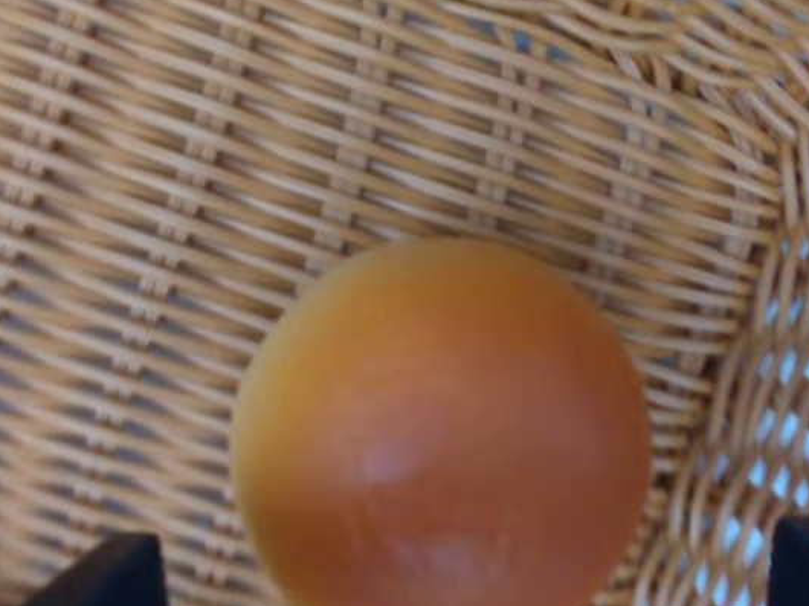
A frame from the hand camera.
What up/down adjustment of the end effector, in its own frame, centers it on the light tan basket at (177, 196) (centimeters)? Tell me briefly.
3.5 centimetres up in the tool frame.
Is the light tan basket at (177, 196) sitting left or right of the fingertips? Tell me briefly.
Left for the light tan basket at (177, 196).
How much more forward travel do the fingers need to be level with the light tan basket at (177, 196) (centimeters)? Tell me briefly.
6.1 centimetres forward.
